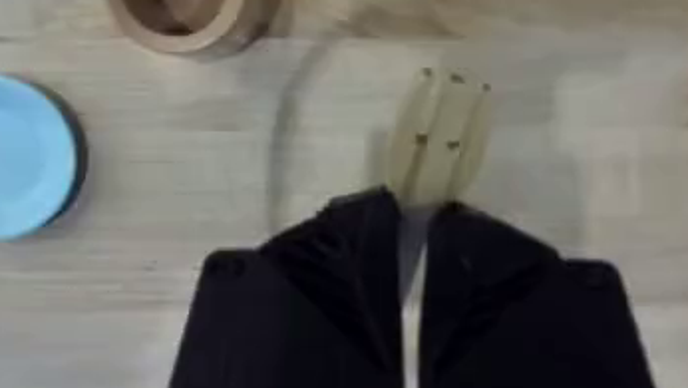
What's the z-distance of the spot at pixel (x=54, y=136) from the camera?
The camera is separated from the spot at pixel (x=54, y=136) by 35.9cm.

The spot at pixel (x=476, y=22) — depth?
The depth of the spot at pixel (x=476, y=22) is 35.5cm.

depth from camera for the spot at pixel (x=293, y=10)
The spot at pixel (x=293, y=10) appears at a camera distance of 35.6cm.

